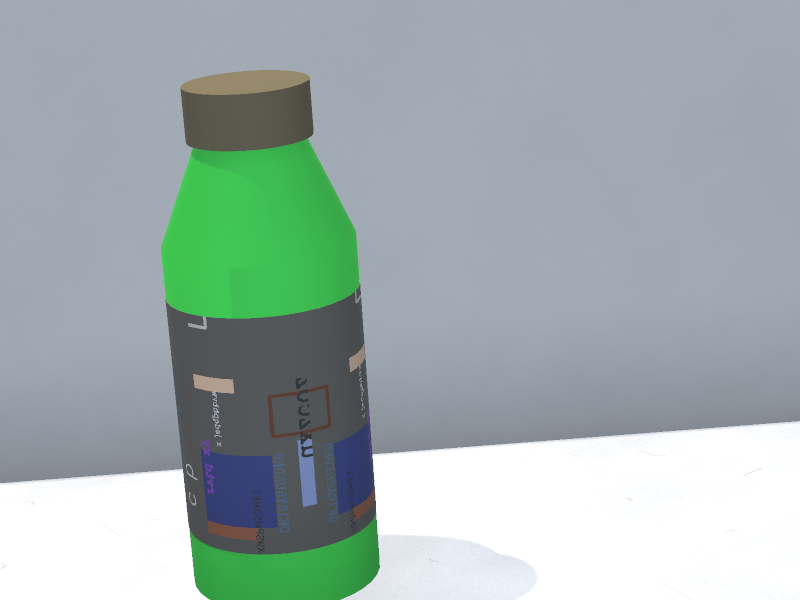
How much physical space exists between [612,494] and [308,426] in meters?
0.106

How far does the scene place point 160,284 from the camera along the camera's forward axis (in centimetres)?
55.0

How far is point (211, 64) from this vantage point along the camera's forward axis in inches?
20.99

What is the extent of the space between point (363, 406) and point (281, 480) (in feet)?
0.092

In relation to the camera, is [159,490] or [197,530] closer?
[197,530]

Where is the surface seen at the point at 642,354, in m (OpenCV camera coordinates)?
(0.071, 0.016, 0.564)

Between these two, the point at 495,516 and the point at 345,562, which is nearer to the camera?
the point at 345,562

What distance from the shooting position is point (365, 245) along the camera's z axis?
0.550 m

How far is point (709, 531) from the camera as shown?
1.610 feet

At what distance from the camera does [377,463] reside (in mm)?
550

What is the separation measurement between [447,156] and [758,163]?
0.089m

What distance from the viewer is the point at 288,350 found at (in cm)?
44.4

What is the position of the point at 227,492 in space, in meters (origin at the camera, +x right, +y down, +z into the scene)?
(-0.041, 0.045, 0.456)

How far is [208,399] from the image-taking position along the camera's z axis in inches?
17.74

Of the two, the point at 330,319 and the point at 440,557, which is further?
the point at 440,557

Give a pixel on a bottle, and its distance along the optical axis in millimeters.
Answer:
(268, 350), 443 millimeters

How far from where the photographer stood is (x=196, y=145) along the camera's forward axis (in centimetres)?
44.3

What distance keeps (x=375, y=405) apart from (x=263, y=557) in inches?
4.46
